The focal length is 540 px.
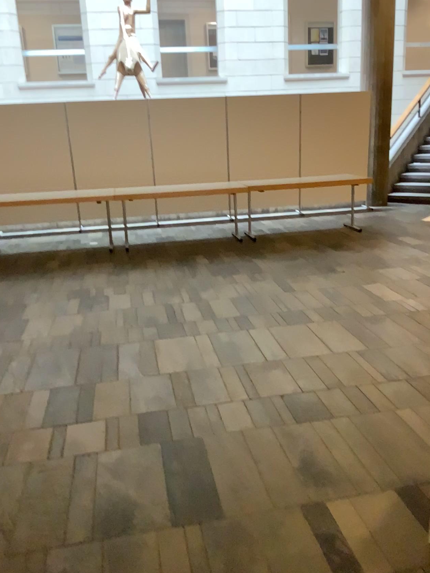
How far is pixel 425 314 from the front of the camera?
13.9ft

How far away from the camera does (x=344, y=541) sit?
198cm

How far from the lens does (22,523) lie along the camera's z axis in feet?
7.13

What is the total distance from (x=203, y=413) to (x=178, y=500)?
0.71 meters

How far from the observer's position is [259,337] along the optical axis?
156 inches

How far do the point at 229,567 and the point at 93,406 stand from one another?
1.41 metres

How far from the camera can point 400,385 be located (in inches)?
123

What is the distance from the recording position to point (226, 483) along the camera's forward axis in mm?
2353

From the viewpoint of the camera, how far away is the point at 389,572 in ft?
6.02

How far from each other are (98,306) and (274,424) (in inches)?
96.5

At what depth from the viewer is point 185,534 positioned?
2066mm

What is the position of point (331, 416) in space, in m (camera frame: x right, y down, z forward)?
(0.61, 0.68, 2.83)

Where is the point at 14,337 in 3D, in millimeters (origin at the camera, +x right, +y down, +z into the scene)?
(-1526, 389, 4171)

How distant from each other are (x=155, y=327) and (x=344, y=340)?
1.45m

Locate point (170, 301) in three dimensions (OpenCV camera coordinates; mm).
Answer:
(-397, 136, 4851)

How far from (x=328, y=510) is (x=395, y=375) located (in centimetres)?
132

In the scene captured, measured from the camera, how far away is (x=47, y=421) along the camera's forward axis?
9.59 feet

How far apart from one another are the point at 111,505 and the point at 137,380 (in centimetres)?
116

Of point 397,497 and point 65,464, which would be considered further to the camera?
point 65,464
